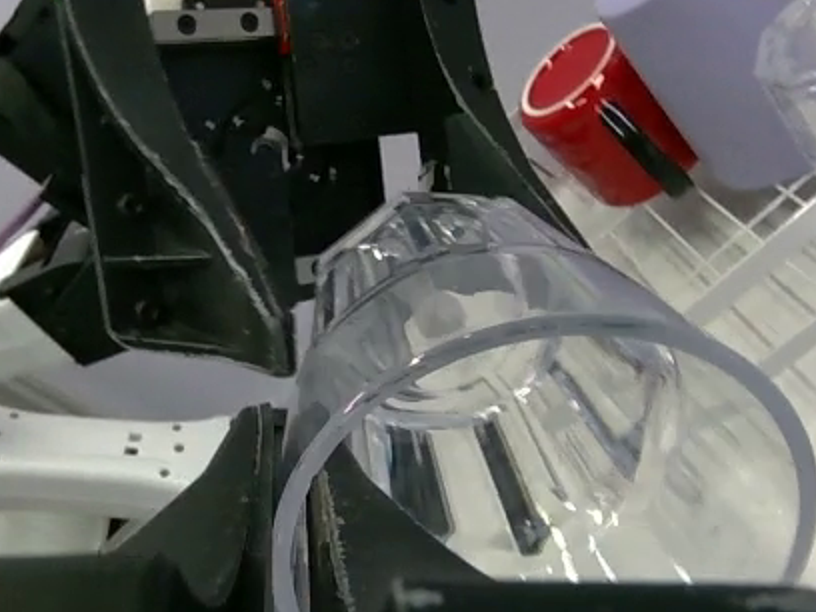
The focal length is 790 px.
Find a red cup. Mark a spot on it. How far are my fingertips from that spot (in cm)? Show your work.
Where the fingertips would meet: at (290, 409), depth ≈ 14.9 cm
Red cup: at (591, 111), depth ≈ 44.6 cm
Ahead = object depth − fingertip depth = 44.6 − 14.9 = 29.7 cm
Right of the fingertips ≈ 16.8 cm
Down from the fingertips ≈ -13.4 cm
Distance = √(ahead² + right² + down²) = √(29.7² + 16.8² + (-13.4)²) = 36.7 cm
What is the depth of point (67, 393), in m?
0.808
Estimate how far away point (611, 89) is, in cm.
43.9
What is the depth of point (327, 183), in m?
0.255
